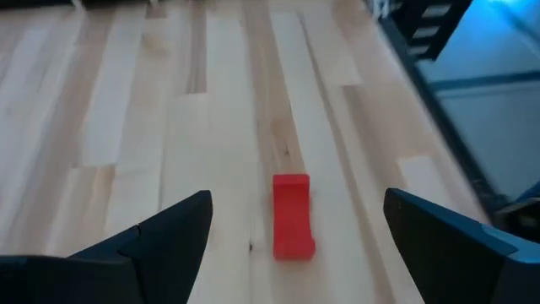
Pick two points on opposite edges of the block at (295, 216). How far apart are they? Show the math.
True span ≈ 2.9 cm
Edge pixels: (273, 217), (310, 216)
Span in the image = √((310 - 273)² + (217 - 216)²) = 37 px
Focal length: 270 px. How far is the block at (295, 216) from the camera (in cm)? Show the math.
Depth = focal length × true span / span in the image = 270 × 2.9 / 37 = 21.2 cm
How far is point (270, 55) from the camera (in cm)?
33.9
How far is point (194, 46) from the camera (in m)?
0.351
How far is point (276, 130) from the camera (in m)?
0.278
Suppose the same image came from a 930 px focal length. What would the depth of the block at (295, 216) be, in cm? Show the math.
Depth = focal length × true span / span in the image = 930 × 2.9 / 37 = 72.9 cm
